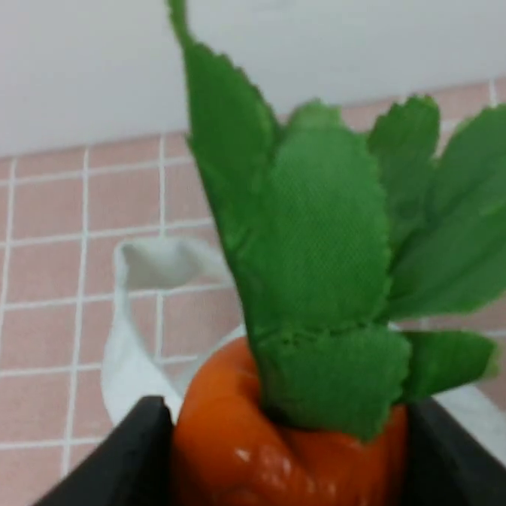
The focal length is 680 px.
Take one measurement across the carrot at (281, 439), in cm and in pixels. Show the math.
Real size ≈ 3.5 cm
Edge pixels: (173, 439), (406, 439)
Size in the image = 406 - 173 = 233 px
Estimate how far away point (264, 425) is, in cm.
8.9
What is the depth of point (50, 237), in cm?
40.1
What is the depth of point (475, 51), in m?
0.368
